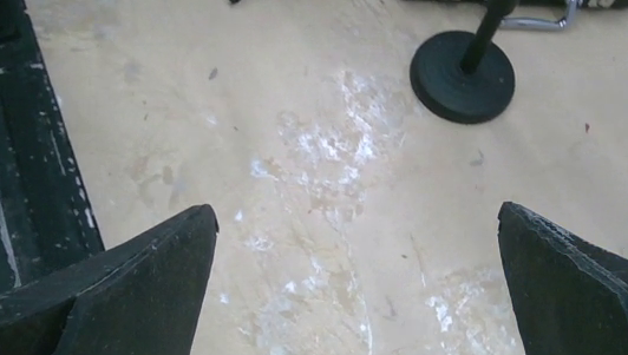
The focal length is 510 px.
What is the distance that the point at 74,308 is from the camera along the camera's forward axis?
86mm

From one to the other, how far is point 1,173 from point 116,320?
1.393 feet

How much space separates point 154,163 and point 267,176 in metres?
0.10

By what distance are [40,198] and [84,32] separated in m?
0.18

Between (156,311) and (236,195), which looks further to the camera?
(236,195)

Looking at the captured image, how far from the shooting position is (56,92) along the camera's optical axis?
0.49 metres

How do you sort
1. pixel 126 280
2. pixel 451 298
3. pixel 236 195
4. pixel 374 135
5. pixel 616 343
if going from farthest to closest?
pixel 374 135 > pixel 236 195 > pixel 451 298 > pixel 126 280 > pixel 616 343

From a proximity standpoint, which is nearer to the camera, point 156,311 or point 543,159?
point 156,311

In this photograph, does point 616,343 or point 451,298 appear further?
point 451,298

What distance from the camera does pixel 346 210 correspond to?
45.9 centimetres

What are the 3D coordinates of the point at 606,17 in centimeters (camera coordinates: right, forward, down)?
(34.7, 57.0, -19.1)

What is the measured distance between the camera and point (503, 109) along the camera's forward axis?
1.627 feet

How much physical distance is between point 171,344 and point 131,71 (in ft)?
1.43

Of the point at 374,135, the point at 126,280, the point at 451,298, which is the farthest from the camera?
the point at 374,135

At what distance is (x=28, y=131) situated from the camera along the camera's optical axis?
0.47 meters

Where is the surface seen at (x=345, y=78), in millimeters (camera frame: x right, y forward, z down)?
(32, 516, -101)

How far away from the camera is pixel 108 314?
0.09m

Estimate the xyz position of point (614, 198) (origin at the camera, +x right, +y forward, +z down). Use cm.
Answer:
(29.3, 47.5, 2.1)

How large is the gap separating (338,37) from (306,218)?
20.5cm

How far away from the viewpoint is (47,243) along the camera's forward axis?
433 mm

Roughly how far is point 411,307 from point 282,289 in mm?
108

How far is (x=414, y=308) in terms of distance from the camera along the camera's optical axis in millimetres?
426

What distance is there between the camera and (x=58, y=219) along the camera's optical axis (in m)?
0.44
